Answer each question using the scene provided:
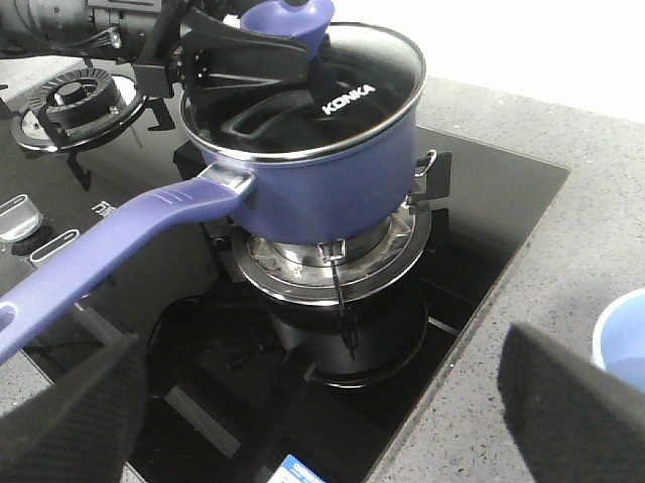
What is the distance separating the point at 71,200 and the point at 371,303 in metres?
0.363

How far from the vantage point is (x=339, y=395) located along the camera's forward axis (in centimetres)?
33.9

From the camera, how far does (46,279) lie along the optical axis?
0.229 meters

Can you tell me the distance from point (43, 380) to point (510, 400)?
15.39 inches

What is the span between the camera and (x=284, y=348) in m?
0.372

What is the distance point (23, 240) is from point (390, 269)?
0.370 m

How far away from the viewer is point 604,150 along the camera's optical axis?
466 mm

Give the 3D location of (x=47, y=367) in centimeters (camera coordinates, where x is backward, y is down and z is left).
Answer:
(-39.3, 10.8, 22.0)

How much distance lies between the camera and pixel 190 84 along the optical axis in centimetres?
31.4

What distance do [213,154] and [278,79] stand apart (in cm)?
6.3

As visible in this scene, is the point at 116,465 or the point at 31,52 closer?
the point at 116,465

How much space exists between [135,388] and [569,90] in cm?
53.2

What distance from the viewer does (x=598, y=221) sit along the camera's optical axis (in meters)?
0.411

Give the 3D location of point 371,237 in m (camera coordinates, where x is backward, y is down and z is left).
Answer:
(-0.402, 0.006, -0.037)

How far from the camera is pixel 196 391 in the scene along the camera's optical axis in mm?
358

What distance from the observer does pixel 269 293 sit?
1.323 ft

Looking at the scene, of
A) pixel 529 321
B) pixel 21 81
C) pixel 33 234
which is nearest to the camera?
pixel 529 321

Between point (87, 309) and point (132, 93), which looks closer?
point (87, 309)

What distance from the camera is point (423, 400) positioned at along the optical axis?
329mm

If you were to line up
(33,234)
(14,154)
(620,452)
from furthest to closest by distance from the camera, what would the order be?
(14,154) > (33,234) > (620,452)

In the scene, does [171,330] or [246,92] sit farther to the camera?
[171,330]

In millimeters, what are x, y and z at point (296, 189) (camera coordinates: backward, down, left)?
(-310, -26, 19)

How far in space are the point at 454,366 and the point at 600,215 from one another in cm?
19.1
